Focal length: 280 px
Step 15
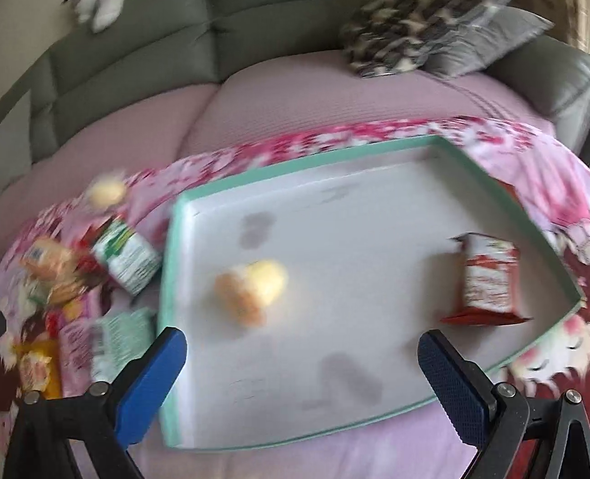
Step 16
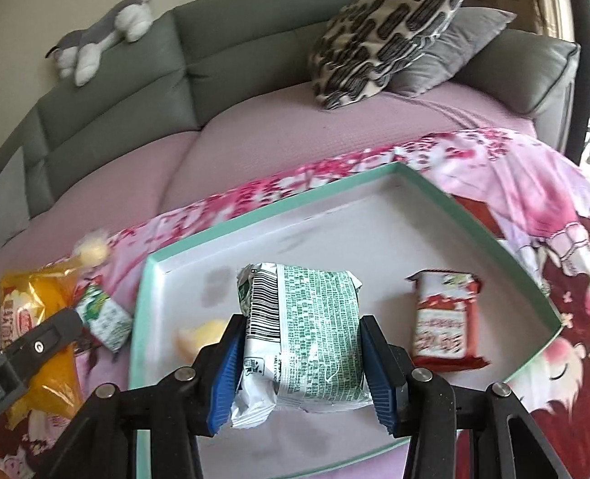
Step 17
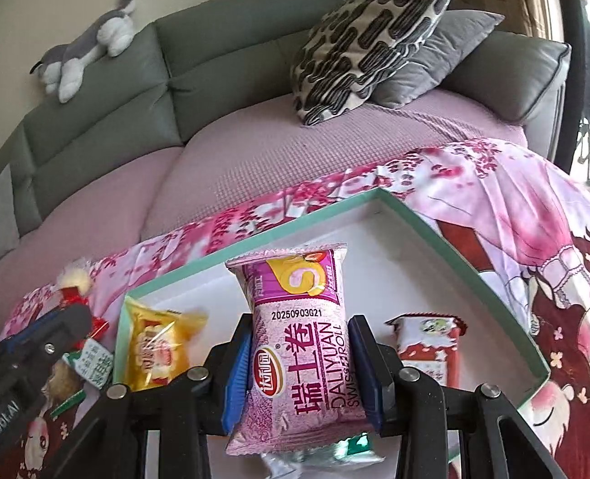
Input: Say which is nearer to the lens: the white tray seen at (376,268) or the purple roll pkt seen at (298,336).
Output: purple roll pkt
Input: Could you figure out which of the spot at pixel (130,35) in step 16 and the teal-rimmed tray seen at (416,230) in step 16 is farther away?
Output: spot at pixel (130,35) in step 16
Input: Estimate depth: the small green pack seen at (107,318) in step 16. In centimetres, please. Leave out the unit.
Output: 21.8
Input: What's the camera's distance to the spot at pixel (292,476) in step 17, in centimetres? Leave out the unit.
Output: 12.0
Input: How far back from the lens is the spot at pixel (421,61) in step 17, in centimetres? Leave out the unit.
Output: 42.8
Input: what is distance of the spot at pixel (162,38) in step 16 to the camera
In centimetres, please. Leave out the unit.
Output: 76.4
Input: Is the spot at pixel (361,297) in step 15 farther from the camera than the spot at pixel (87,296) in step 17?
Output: No.
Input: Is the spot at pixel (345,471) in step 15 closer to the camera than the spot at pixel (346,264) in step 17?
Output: Yes.
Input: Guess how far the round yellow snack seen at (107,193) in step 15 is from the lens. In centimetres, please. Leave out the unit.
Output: 31.2
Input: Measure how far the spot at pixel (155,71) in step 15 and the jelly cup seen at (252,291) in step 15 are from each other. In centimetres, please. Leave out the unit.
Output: 96.3
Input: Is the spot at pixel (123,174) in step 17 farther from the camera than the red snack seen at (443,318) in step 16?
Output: Yes.
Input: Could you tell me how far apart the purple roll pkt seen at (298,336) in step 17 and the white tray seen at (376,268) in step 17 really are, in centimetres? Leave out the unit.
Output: 15.4
